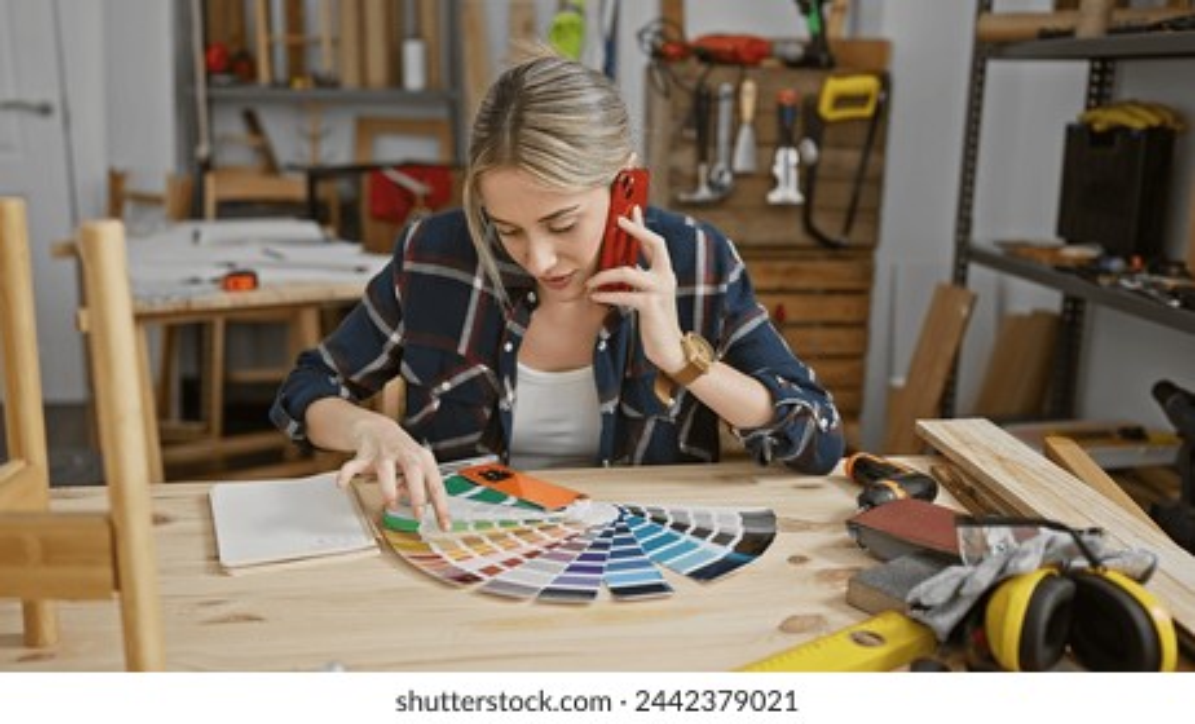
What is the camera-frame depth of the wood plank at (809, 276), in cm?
308.2
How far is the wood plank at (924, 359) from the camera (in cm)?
228.7
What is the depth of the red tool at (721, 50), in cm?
303.3
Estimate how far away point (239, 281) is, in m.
2.373
